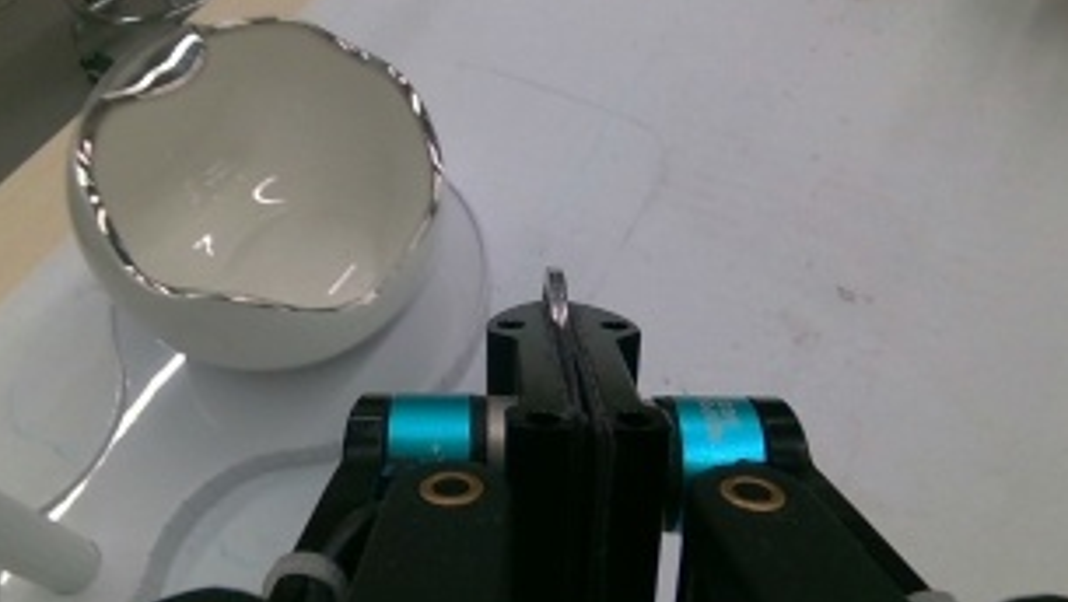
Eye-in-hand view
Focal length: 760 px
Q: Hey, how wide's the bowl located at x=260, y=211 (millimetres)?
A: 125 millimetres
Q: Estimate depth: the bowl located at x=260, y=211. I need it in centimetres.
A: 33.5 centimetres
